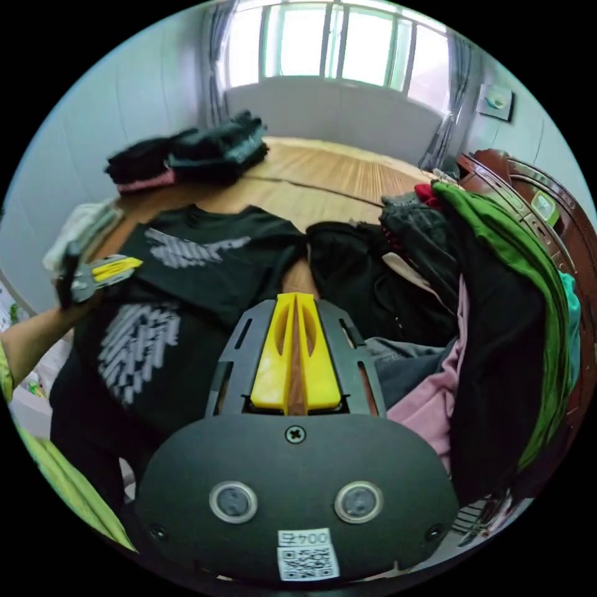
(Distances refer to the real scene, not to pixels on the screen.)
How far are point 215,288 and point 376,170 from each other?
3.390ft

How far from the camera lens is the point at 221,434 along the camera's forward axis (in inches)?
1.67

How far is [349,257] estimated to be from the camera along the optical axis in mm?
347

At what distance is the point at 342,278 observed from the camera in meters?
0.338

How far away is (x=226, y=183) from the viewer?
555 mm

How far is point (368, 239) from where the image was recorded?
387 millimetres

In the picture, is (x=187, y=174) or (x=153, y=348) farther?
(x=187, y=174)

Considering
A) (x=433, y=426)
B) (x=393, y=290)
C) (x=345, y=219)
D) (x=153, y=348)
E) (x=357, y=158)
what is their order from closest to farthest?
1. (x=433, y=426)
2. (x=153, y=348)
3. (x=393, y=290)
4. (x=345, y=219)
5. (x=357, y=158)

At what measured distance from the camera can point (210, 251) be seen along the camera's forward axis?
1.185ft

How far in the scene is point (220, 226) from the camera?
1.367 feet

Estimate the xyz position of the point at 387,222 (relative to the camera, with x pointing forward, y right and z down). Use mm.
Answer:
(372, 214, -202)

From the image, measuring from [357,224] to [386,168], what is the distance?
86.1 cm

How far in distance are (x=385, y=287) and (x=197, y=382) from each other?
40.0 cm

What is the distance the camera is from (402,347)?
0.867 ft

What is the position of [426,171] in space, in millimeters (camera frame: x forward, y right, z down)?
(982, 1081, -1132)

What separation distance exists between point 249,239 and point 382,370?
1.240 ft

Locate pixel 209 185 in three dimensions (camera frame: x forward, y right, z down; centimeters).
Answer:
(56.3, -37.4, -49.1)

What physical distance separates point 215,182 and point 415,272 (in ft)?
2.547

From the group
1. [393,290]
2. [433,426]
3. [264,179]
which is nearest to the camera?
[433,426]

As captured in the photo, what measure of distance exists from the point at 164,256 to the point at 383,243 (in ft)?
1.774

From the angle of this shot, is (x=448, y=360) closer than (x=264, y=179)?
Yes

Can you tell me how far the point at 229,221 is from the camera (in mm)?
427

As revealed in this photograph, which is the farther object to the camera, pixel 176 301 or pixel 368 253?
pixel 368 253
